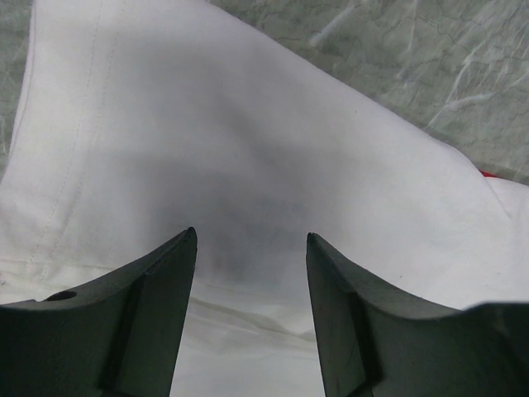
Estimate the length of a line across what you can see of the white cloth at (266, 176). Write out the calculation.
Real span: about 15.9 cm
Opposite edges: (184, 332), (322, 72)
Apparent span = sqrt((322 - 184)^2 + (332 - 72)^2) = 294 px
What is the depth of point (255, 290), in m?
0.189
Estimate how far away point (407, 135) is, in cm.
16.4
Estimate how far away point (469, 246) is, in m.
0.206
